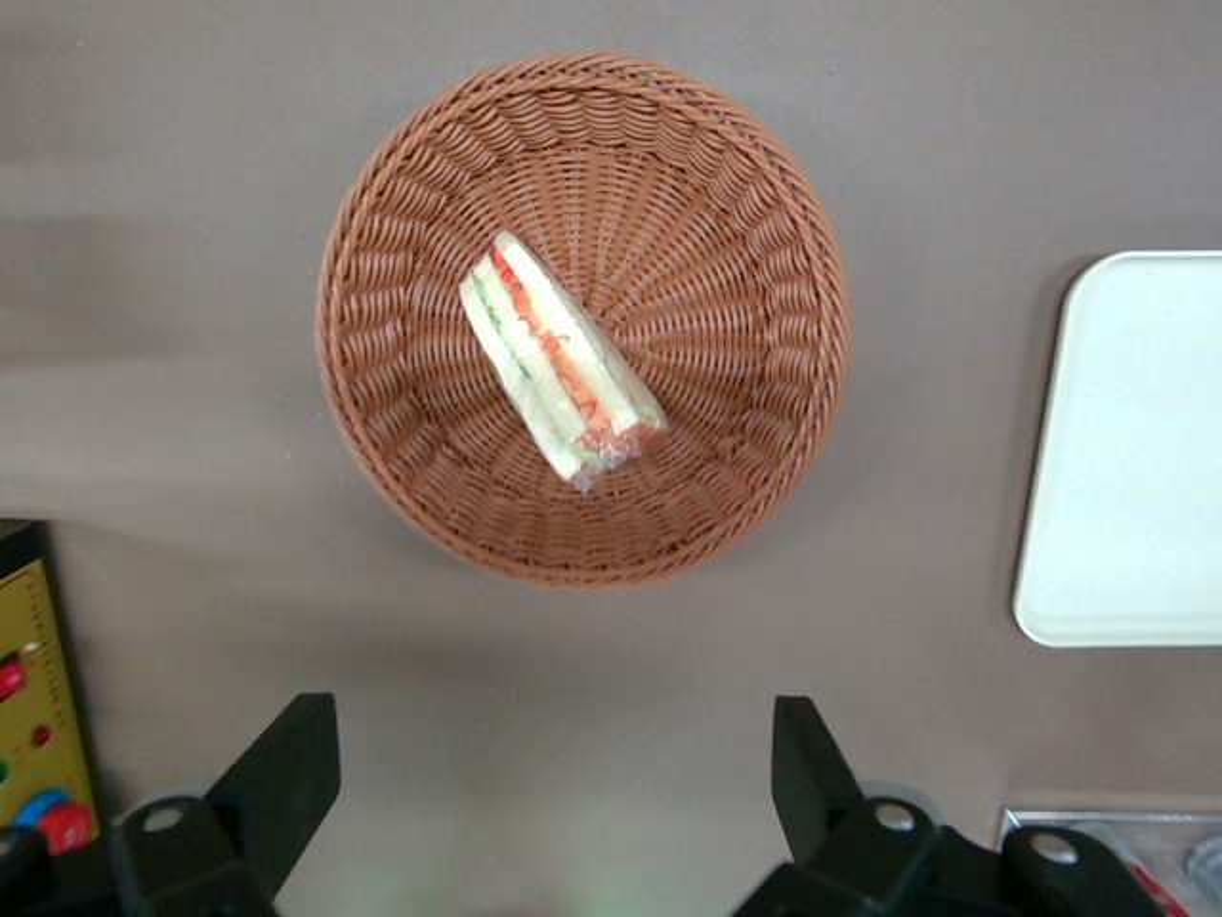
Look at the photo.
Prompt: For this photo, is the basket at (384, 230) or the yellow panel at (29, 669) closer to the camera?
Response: basket

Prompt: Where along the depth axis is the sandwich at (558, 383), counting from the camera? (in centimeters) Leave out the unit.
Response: 36.1

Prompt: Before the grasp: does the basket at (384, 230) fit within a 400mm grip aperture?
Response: Yep

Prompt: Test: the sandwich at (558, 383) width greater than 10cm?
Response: Nope

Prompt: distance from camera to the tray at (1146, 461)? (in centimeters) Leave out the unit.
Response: 48.2

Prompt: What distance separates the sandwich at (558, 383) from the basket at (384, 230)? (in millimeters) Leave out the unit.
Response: 140

